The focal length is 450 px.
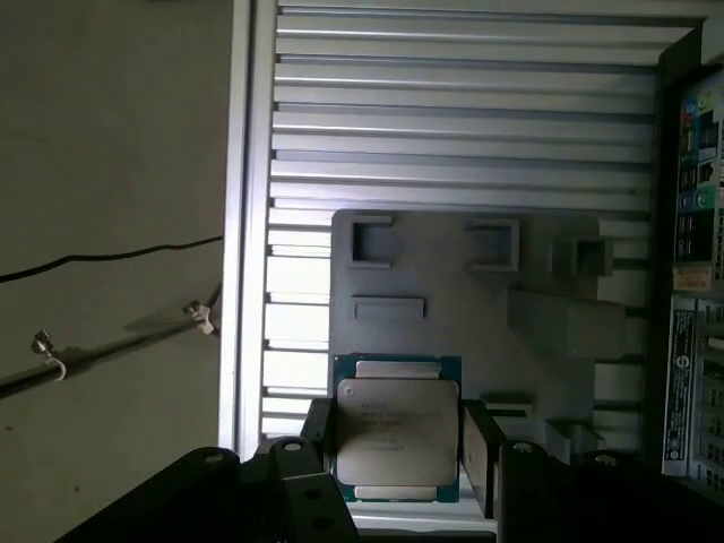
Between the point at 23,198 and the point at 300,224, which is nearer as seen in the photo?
the point at 300,224

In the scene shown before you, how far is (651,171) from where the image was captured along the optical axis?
1.190 feet

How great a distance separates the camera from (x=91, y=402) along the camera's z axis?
1.24 m

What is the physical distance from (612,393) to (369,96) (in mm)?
318

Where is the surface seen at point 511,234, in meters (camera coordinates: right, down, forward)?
(0.108, -0.030, 0.324)

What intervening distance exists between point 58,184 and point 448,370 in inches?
54.48

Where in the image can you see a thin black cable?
(103, 257)

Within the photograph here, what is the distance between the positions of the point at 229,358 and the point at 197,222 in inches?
36.40

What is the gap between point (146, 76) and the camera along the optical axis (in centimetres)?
120.5

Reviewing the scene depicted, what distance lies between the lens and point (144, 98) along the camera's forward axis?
1.21 meters

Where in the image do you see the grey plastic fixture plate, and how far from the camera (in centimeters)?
(453, 294), 36.3 centimeters

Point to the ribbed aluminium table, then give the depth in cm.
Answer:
(453, 113), 36.7 cm

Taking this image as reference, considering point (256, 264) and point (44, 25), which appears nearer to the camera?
point (256, 264)

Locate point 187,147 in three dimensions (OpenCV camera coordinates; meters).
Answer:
(-0.476, -0.350, 1.205)

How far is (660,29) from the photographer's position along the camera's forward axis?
35.9 centimetres

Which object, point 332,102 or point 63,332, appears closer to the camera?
point 332,102

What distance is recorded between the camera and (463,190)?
0.37 m

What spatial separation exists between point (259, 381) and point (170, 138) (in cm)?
104.6

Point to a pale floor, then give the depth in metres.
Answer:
(114,136), 1.207 metres

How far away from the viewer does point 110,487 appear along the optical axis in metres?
1.25

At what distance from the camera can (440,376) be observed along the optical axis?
164 mm
